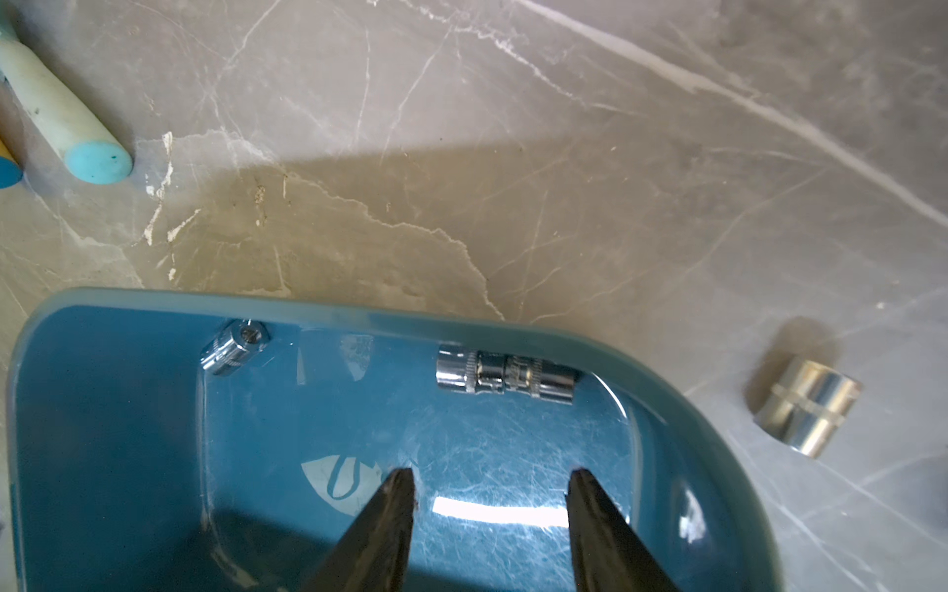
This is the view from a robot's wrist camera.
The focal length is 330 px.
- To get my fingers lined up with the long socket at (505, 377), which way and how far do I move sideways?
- Right 0.9cm.
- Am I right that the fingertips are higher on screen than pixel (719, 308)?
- No.
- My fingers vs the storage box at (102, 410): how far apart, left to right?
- Left 16.2cm.
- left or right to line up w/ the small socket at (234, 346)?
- Left.
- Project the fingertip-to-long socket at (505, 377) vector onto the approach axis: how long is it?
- Approx. 3.5cm.
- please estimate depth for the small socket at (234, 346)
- Approx. 15.6cm.
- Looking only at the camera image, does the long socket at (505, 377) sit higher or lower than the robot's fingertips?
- Higher.
